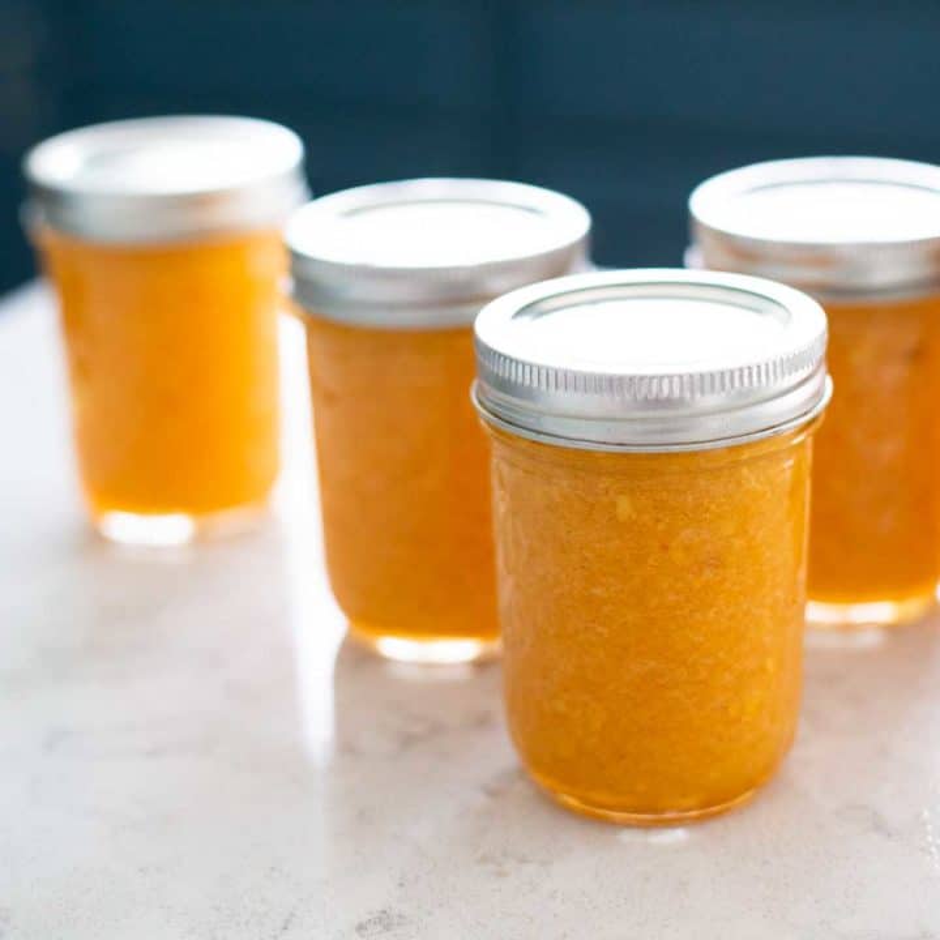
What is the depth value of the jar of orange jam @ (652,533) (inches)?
20.0in
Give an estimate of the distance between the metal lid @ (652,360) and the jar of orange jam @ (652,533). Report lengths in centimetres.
3.6cm
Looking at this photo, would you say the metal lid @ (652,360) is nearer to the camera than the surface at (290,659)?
yes
